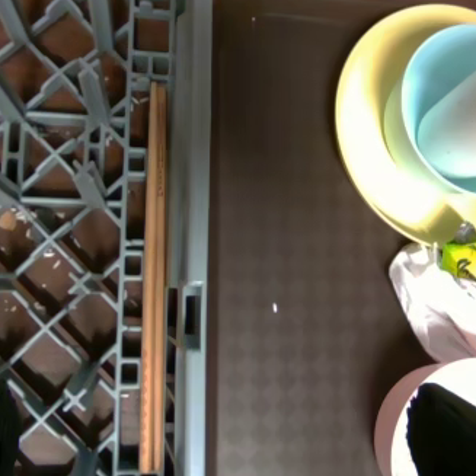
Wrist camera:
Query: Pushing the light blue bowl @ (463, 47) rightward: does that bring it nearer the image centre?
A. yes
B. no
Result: B
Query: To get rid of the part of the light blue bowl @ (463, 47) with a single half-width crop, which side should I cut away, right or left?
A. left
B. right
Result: B
